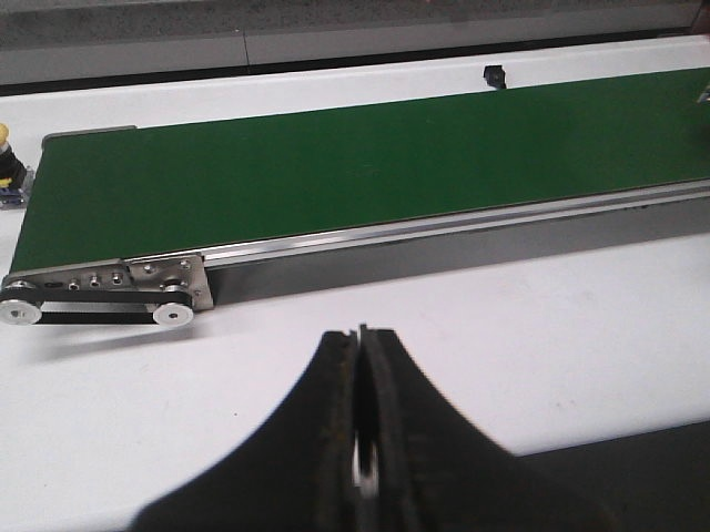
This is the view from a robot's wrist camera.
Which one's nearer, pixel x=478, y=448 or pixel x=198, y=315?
pixel x=478, y=448
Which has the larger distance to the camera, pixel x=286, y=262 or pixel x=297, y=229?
pixel x=286, y=262
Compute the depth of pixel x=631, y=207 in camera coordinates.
451 millimeters
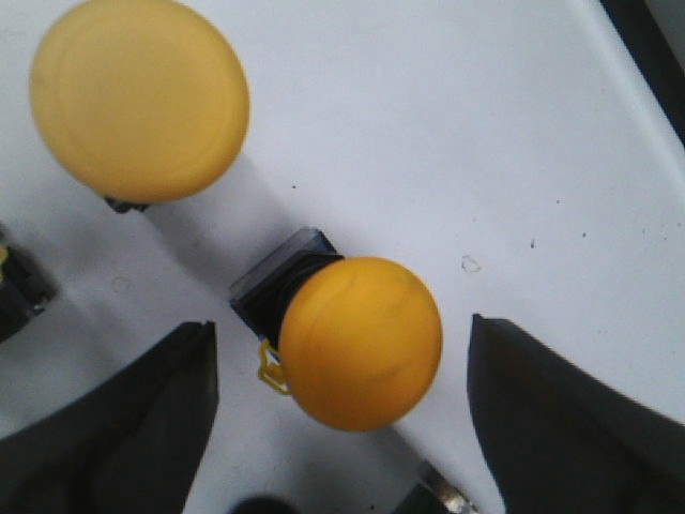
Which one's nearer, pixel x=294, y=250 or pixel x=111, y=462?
pixel x=111, y=462
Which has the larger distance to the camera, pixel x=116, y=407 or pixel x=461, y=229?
pixel x=461, y=229
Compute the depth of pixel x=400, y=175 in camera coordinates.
196 millimeters
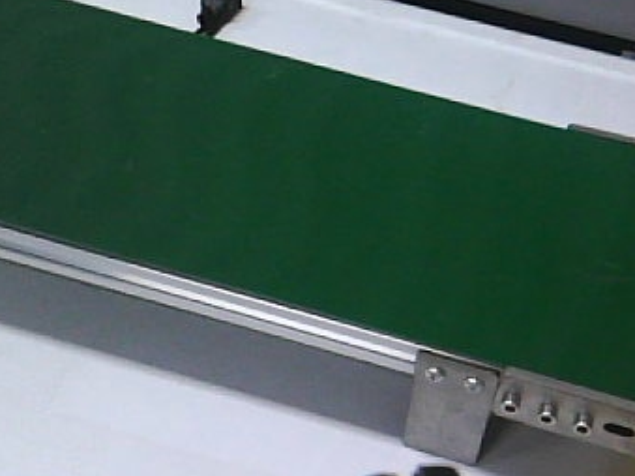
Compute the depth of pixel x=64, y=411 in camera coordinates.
413 millimeters
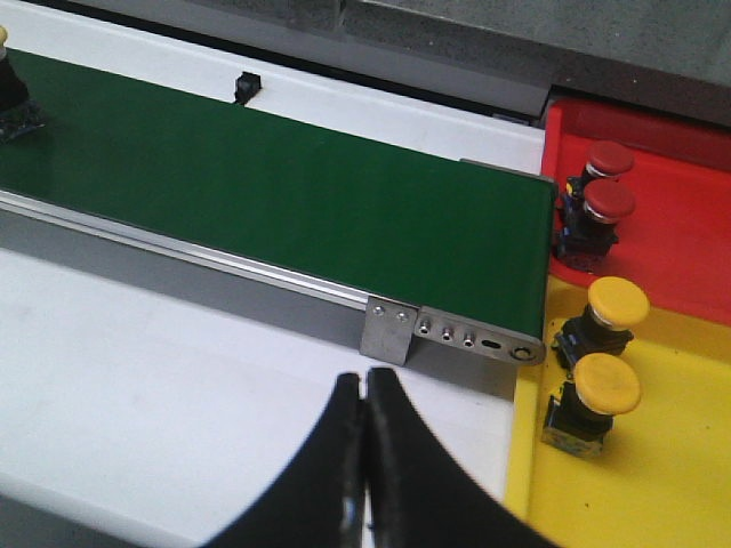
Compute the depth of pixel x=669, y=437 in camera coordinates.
380 millimeters
